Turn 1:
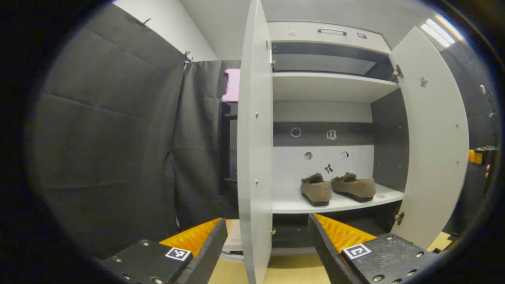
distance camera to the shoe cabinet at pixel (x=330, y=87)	525 millimeters
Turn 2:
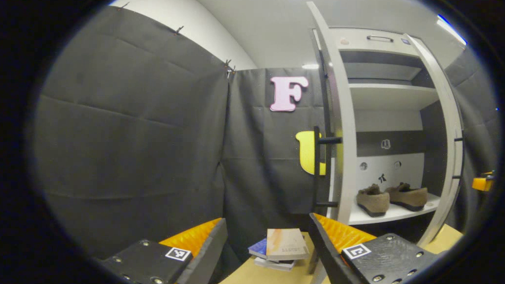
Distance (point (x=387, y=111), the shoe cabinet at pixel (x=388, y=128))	95 millimeters
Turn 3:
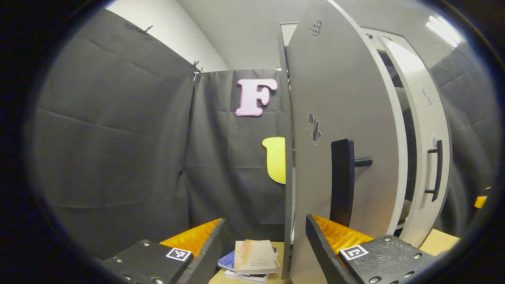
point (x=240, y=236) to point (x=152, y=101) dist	1093 millimeters
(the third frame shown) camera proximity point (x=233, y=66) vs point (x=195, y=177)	Point (x=195, y=177)
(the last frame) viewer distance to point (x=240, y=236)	874 millimeters
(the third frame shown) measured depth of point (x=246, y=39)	2170 millimeters
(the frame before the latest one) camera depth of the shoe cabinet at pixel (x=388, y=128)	515 millimeters
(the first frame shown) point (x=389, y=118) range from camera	478 millimeters
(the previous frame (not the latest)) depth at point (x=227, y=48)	1995 millimeters
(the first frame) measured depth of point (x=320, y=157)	660 millimeters
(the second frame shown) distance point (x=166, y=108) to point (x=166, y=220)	661 millimeters
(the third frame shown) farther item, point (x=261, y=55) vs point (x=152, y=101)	Point (x=261, y=55)
